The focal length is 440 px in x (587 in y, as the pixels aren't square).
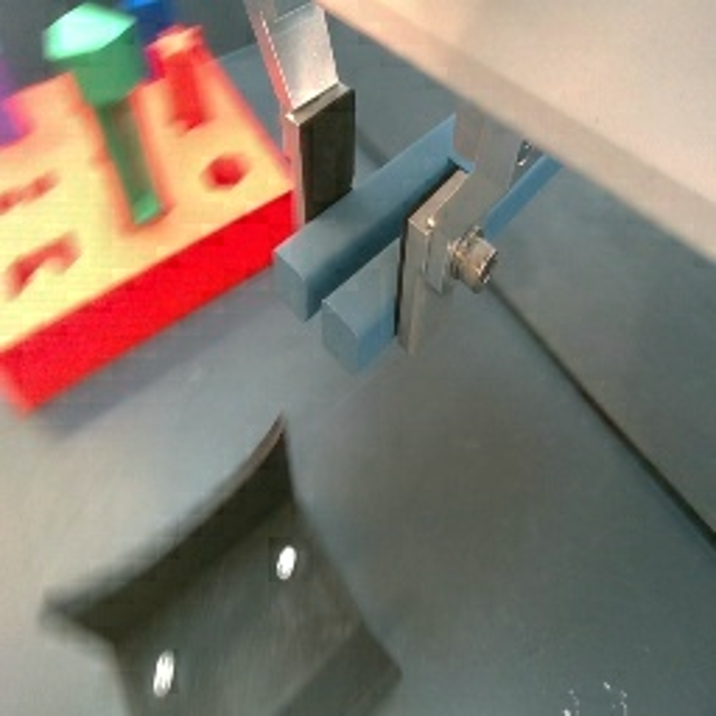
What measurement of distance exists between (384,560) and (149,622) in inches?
5.40

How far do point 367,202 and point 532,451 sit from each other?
21.6 centimetres

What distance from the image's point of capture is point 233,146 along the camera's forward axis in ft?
1.21

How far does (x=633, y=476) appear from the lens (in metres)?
0.30

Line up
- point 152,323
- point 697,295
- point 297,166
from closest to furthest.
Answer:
point 297,166 → point 697,295 → point 152,323

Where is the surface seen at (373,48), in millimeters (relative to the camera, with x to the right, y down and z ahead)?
(24, -238, 446)

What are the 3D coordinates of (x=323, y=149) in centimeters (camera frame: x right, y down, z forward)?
(-0.9, -5.0, 13.8)

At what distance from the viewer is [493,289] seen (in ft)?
1.20

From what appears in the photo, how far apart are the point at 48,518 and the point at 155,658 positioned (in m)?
0.11

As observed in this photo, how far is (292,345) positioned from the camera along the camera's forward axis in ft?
1.12

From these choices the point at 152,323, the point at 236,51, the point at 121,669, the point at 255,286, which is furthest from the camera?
the point at 236,51

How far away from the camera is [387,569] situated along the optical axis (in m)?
0.27

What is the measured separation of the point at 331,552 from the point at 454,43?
0.781 ft

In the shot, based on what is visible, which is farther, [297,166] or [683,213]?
[297,166]

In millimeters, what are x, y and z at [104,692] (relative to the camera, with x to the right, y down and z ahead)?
(-133, 136, 235)

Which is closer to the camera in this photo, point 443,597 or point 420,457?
point 443,597

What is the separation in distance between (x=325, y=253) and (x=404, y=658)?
190mm

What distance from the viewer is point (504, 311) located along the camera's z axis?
0.36m

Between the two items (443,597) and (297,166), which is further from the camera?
(443,597)

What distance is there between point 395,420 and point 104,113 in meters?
0.24

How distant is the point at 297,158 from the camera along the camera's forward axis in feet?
0.44

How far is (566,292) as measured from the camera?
0.33 meters

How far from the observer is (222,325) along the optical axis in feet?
1.14
